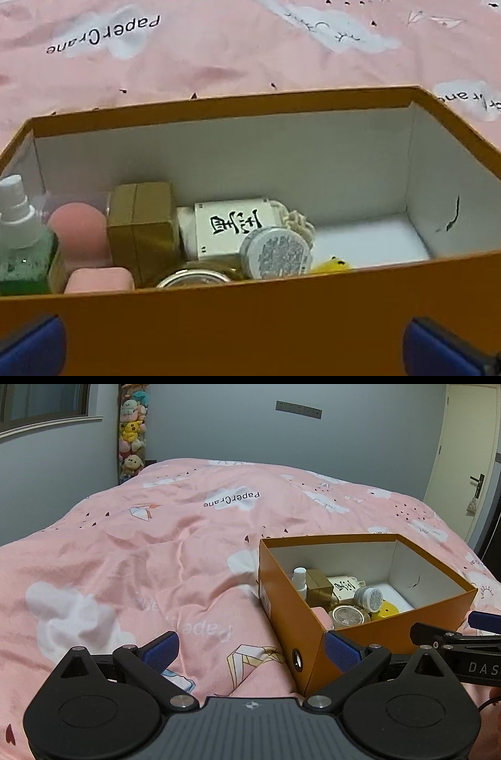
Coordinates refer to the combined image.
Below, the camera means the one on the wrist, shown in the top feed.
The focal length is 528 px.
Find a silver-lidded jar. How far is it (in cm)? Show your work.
Pixel: (277, 255)
Edges: (238, 257), (310, 247)
Size in pixels = √((310 − 238)² + (257 − 247)²) = 73 px
Physical size ≈ 4.4 cm
Distance from the camera = focal length × physical size ÷ size in pixels = 528 × 4.4 ÷ 73 = 31.8 cm
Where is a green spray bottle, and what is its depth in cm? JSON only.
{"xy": [24, 249], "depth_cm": 27.0}
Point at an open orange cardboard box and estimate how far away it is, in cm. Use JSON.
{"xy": [490, 283], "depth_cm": 19.4}
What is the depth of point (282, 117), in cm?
37.5
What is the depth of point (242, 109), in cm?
37.0
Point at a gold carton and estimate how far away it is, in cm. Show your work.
Pixel: (143, 228)
Edges: (108, 241), (176, 228)
Size in pixels = √((176 − 108)² + (241 − 228)²) = 69 px
Physical size ≈ 4.6 cm
Distance from the camera = focal length × physical size ÷ size in pixels = 528 × 4.6 ÷ 69 = 35.2 cm
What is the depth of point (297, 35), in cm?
68.7
